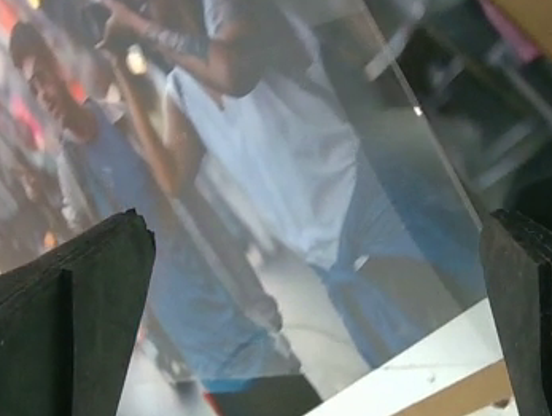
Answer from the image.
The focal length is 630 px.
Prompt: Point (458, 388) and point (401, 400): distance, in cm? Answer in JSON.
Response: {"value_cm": 2.8}

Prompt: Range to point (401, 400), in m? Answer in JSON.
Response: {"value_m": 0.218}

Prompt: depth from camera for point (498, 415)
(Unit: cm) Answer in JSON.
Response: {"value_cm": 19.3}

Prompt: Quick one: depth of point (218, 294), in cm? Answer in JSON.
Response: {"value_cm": 26.9}

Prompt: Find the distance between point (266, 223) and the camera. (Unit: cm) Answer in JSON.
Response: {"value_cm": 22.4}

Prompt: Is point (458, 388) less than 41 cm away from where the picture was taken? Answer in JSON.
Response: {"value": true}

